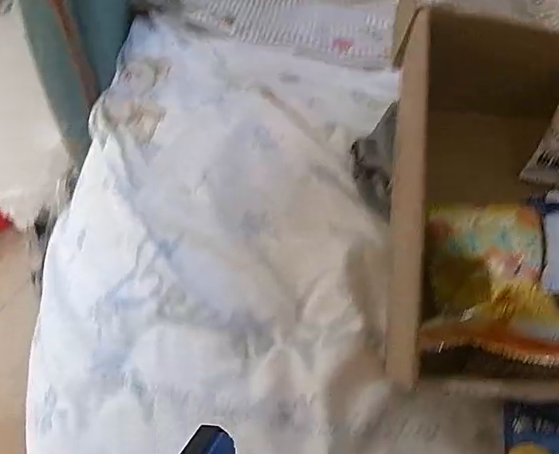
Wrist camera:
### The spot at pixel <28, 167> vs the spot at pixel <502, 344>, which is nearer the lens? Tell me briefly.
the spot at pixel <502, 344>

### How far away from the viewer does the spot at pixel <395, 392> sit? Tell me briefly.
Somewhere near 25.1cm.

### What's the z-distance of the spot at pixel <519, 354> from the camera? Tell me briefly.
20.7cm from the camera.

